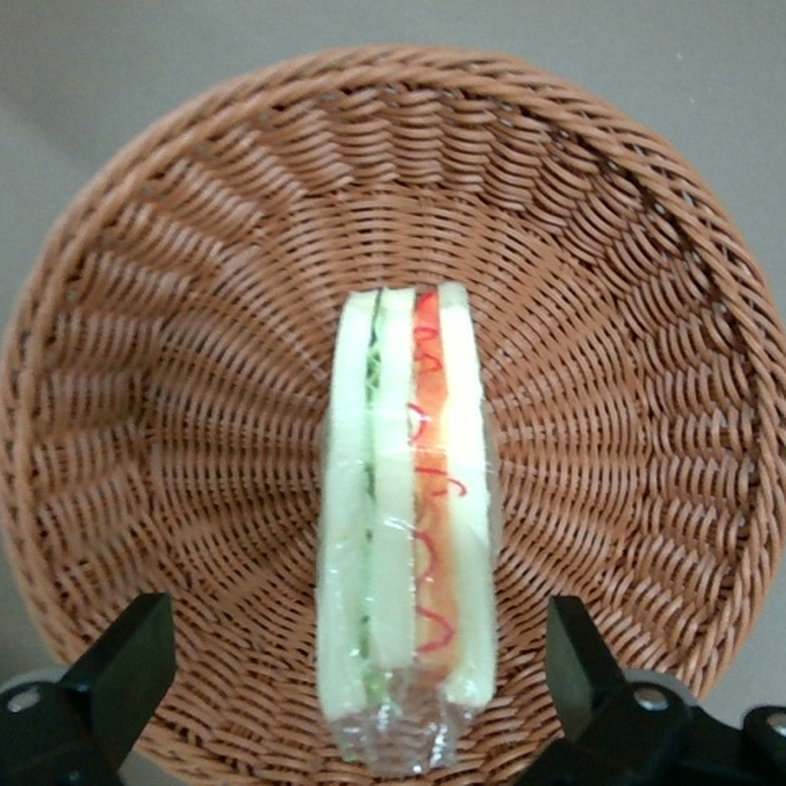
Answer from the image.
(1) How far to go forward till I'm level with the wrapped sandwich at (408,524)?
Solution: 2.3 centimeters ahead.
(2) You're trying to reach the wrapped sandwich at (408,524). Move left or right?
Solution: The wrapped sandwich at (408,524)? right.
